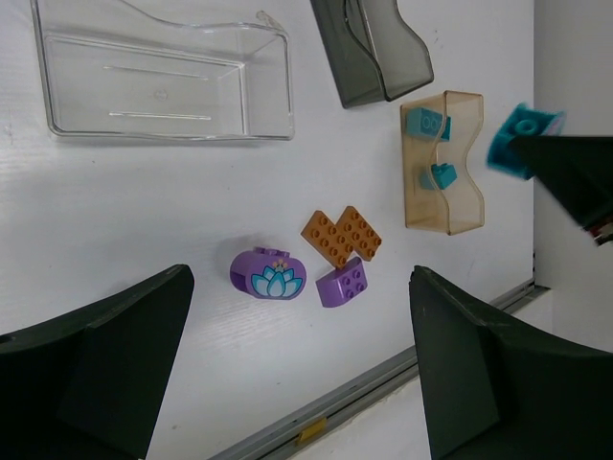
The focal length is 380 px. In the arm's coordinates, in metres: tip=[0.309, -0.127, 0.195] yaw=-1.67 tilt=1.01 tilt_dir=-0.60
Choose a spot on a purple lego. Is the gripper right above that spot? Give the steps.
Purple lego: pixel (262, 272)
Going straight down, the gripper lands at: (156, 245)
Gap right in the image ≈ 0.079 m
Gap up in the image ≈ -0.024 m
Image right, in the arm's axes = (cos(yaw), sin(yaw)) = (cos(-1.67), sin(-1.67)) = (-0.099, -0.995)
Image up, in the arm's axes = (-sin(yaw), cos(yaw)) = (0.995, -0.099)
Move = gap right * image right + gap up * image up = 0.079 * (-0.099, -0.995) + (-0.024) * (0.995, -0.099) = (-0.032, -0.076) m
New position = tip + move = (0.309, -0.127) + (-0.032, -0.076) = (0.277, -0.203) m
Length of the move = sqrt((-0.032)^2 + (-0.076)^2) = 0.082 m
Lined up (within 0.02 m)? 0.082 >= 0.02, so no
